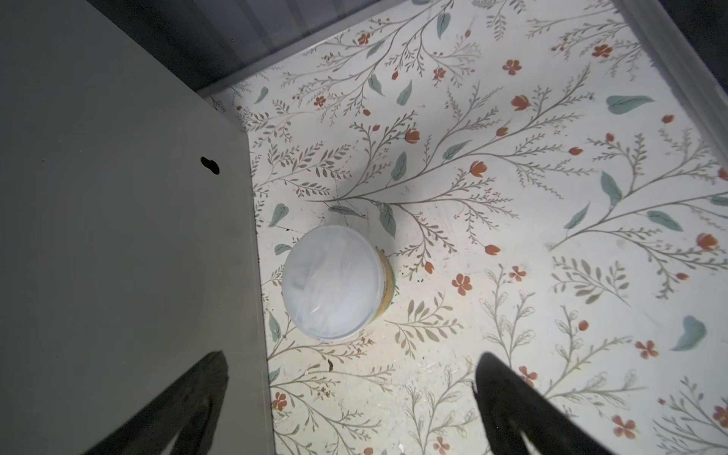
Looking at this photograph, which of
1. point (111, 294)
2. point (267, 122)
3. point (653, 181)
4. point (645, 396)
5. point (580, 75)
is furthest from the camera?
point (267, 122)

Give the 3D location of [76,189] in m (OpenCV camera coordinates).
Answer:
(-0.160, -0.017, 0.149)

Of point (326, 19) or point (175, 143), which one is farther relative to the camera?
point (326, 19)

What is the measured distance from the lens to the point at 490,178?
0.803 feet

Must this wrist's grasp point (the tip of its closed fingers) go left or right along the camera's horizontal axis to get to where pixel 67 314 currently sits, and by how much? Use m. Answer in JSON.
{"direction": "left", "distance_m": 0.145}

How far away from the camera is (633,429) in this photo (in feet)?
0.59

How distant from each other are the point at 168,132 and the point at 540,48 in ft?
1.19

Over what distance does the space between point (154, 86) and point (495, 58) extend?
330 millimetres

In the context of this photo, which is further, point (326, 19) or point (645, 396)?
point (326, 19)

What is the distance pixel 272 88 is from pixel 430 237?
280 millimetres

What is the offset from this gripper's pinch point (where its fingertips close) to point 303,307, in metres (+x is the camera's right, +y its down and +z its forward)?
(-0.033, 0.006, 0.086)

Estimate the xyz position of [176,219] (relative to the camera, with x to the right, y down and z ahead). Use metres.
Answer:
(-0.142, -0.002, 0.208)

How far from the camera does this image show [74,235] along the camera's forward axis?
0.14 m

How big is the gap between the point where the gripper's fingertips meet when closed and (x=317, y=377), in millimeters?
184

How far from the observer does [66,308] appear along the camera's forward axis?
0.13 metres

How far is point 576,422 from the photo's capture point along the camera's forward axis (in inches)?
7.48

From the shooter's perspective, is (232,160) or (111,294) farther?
(232,160)

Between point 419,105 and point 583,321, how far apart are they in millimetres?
236

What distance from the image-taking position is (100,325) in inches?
5.66

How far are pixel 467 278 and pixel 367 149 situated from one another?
0.16m

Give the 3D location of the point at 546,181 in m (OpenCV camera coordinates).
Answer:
(0.177, -0.035, 0.230)

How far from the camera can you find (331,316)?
175 mm

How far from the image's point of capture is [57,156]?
0.472 ft

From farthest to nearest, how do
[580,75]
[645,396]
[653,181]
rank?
[580,75] → [653,181] → [645,396]

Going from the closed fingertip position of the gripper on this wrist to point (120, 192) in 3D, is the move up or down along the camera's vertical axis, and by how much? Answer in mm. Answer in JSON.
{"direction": "up", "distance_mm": 69}

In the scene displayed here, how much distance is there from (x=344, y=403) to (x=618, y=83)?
14.62 inches

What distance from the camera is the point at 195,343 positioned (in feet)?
0.65
